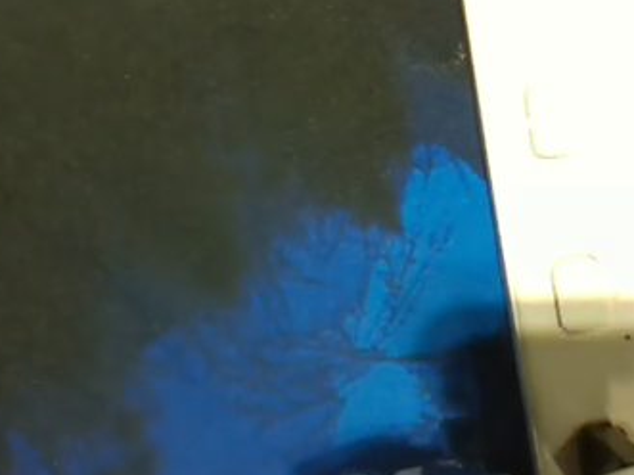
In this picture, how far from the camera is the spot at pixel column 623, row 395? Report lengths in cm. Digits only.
20.2
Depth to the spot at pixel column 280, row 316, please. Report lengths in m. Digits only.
0.240
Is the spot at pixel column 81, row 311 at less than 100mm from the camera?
no
